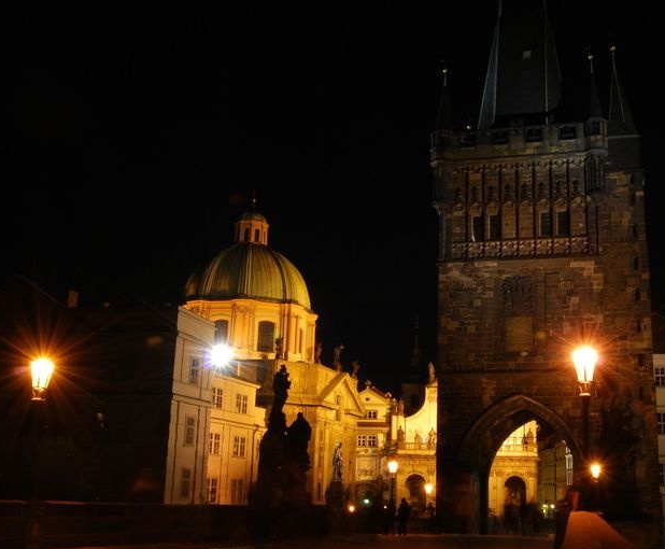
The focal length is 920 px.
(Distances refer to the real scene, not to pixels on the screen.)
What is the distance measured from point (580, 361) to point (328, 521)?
13.4 m

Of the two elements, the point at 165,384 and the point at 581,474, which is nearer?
the point at 581,474

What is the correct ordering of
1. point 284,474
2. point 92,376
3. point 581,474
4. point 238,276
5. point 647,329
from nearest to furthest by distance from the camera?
point 284,474
point 581,474
point 647,329
point 92,376
point 238,276

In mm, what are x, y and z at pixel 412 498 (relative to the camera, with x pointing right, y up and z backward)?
(6530, -18287, -74843)

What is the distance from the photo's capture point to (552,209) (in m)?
42.7

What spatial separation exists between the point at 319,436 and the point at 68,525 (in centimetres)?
5501

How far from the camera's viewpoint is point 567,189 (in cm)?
4255

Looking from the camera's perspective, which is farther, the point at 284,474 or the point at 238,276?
the point at 238,276

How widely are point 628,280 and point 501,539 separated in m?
14.5

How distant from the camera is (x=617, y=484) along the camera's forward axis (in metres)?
26.7

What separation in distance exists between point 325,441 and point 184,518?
51459mm

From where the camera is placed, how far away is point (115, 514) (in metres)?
18.9

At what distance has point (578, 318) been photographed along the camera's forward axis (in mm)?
40877

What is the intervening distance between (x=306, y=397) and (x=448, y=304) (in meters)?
31.4

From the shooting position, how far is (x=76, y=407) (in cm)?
4876

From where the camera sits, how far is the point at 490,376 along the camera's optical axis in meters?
41.2

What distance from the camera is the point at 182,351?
50.1 meters

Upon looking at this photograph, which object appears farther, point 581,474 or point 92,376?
point 92,376

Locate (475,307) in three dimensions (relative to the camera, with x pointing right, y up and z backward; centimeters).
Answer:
(649, -150, -4202)

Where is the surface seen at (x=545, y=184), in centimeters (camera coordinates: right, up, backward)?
(988, 417, -4300)

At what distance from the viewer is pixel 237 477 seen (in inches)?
2351

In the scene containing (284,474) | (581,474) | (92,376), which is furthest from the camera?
(92,376)

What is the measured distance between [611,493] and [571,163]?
20.5 m
